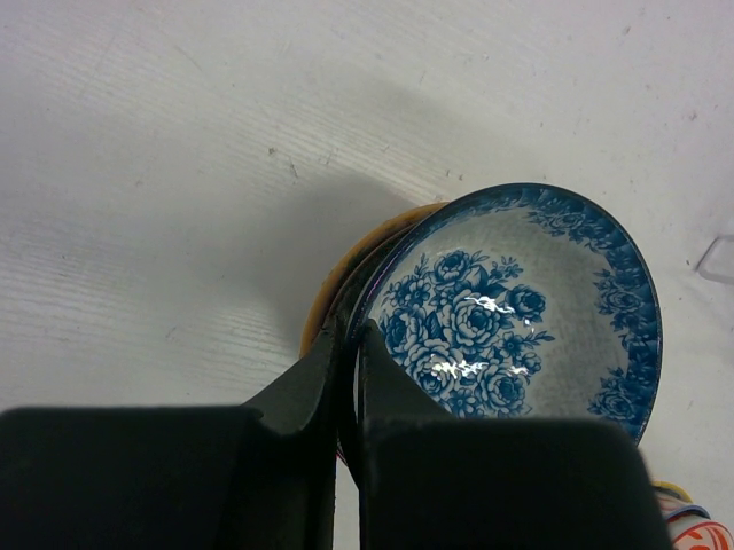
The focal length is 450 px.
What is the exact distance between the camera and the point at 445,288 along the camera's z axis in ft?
0.540

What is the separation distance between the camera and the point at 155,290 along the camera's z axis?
0.190 metres

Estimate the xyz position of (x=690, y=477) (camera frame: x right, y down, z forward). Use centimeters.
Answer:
(25.5, 16.0, 35.6)

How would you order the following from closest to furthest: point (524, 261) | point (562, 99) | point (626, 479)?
point (626, 479), point (524, 261), point (562, 99)

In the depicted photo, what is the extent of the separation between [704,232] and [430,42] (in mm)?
230

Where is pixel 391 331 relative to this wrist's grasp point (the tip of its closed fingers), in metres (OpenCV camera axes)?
(0.014, -0.005, 0.012)

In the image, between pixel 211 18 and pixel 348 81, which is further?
pixel 348 81

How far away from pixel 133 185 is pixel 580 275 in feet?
0.577

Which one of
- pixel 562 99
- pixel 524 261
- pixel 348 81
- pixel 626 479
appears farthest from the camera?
pixel 562 99

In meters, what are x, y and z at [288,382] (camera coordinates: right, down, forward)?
(-0.018, 0.022, 0.095)

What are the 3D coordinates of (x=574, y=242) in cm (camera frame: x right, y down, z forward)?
(6.8, -1.2, 15.2)

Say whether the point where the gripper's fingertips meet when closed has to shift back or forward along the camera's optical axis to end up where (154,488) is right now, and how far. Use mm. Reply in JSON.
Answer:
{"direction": "back", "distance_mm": 105}

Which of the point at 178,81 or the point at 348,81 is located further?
the point at 348,81

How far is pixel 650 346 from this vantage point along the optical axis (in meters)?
0.154

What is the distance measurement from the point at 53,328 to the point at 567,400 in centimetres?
20.7

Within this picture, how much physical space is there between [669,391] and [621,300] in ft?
0.732

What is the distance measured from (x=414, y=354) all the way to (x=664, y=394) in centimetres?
25.6

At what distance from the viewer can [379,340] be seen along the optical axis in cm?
12.5

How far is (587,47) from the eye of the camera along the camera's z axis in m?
0.235

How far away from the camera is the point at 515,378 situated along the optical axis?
17.8cm

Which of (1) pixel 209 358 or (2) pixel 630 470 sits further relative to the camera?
(1) pixel 209 358

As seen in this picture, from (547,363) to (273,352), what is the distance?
0.123 metres

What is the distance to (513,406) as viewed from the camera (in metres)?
0.179

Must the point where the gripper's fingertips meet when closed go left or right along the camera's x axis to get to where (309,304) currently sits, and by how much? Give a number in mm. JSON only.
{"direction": "left", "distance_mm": 23}

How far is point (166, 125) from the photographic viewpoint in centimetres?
17.8

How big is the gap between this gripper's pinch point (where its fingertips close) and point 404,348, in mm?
25

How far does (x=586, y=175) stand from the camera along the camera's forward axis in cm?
25.3
